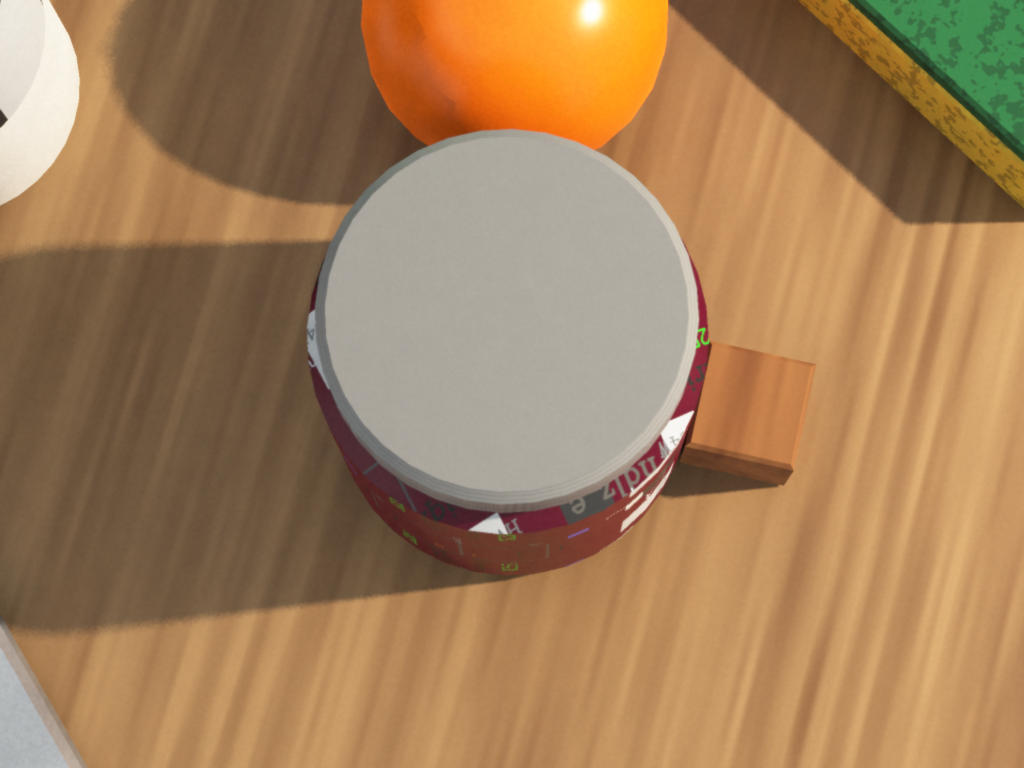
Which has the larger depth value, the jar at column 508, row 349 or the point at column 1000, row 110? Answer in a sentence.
The more distant is the point at column 1000, row 110.
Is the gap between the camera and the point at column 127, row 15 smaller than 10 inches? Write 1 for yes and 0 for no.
0
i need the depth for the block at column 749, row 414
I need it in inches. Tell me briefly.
20.4 inches from the camera.
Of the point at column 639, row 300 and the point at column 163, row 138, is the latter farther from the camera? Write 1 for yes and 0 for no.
1
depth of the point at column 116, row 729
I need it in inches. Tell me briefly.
Close to 20.9 inches.
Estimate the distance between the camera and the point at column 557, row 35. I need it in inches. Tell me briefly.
About 19.7 inches from the camera.
